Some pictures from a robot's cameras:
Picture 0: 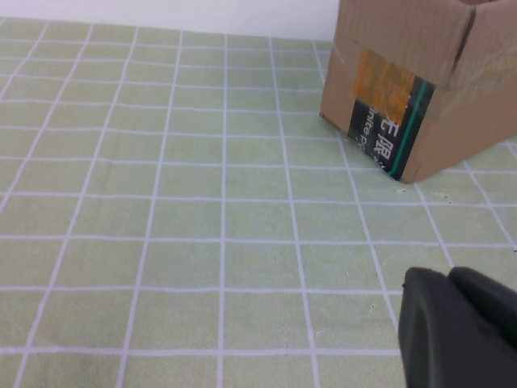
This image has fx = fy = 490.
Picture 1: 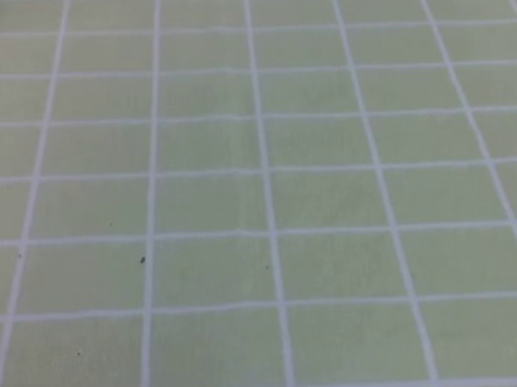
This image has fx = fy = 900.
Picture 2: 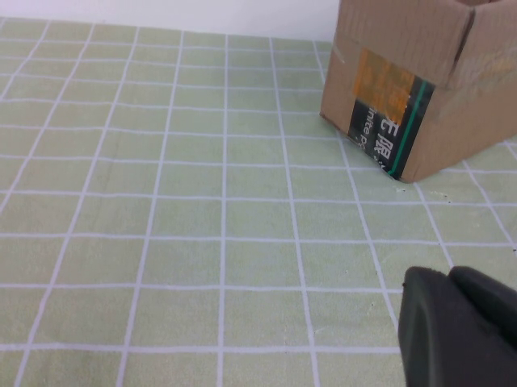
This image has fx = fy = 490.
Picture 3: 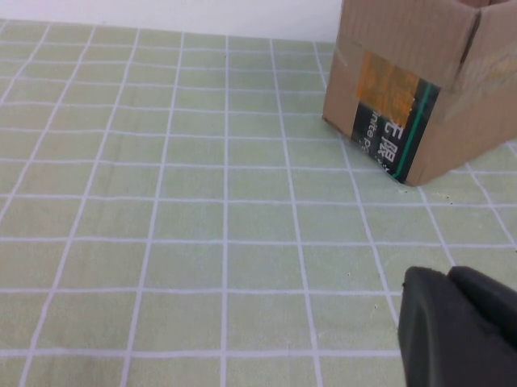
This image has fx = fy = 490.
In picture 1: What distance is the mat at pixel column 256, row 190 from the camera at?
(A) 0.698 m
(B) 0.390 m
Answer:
(B)
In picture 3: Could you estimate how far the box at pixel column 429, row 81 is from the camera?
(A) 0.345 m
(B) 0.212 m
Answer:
(A)
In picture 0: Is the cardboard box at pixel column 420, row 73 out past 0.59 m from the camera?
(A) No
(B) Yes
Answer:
(A)
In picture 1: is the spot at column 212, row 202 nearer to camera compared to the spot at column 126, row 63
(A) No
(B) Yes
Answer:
(B)
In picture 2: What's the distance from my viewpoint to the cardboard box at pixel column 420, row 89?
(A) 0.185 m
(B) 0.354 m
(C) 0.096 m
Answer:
(B)
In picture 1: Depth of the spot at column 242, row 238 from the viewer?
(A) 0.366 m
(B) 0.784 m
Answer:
(A)
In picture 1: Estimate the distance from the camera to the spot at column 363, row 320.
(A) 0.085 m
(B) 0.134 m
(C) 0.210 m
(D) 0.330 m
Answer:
(D)
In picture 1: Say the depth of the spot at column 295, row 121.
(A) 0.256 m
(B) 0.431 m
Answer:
(B)
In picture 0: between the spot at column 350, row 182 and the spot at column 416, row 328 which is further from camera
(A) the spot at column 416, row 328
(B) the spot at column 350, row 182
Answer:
(B)
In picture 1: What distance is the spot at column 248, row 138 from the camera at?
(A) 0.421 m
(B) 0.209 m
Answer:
(A)
